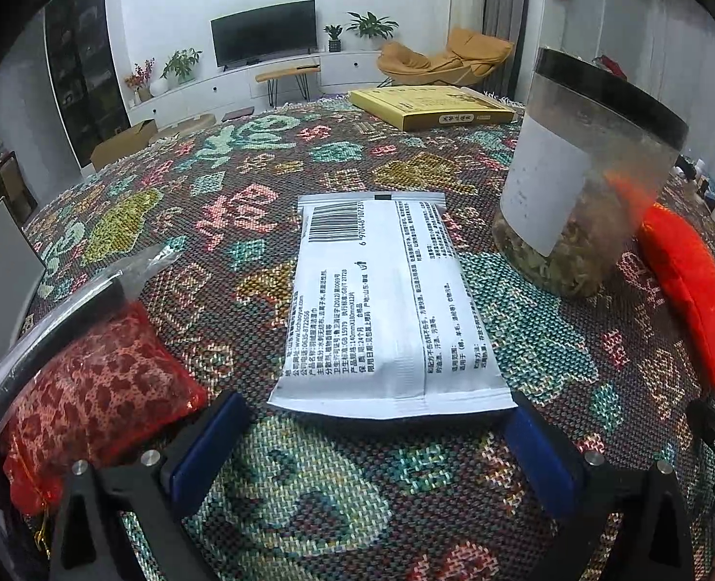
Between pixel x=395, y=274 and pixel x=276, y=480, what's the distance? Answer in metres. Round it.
0.09 m

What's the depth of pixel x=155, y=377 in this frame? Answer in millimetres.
92 mm

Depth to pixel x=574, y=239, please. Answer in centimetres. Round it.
11 cm

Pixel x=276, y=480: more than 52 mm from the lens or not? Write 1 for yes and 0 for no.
1

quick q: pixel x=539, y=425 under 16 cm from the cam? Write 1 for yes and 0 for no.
1

